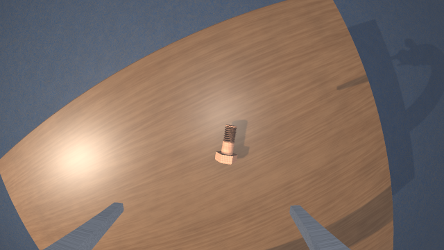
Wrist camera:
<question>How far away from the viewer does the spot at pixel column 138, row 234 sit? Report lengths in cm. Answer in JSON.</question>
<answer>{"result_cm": 37.4}</answer>
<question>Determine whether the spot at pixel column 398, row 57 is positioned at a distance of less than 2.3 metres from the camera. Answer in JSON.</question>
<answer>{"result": true}</answer>
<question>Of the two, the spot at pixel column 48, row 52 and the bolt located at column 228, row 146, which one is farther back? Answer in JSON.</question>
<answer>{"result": "spot at pixel column 48, row 52"}</answer>
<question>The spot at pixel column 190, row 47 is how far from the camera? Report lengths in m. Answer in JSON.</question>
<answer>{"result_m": 0.344}</answer>
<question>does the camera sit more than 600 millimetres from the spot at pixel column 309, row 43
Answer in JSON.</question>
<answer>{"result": false}</answer>
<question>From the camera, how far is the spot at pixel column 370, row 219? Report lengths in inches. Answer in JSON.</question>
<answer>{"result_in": 15.2}</answer>
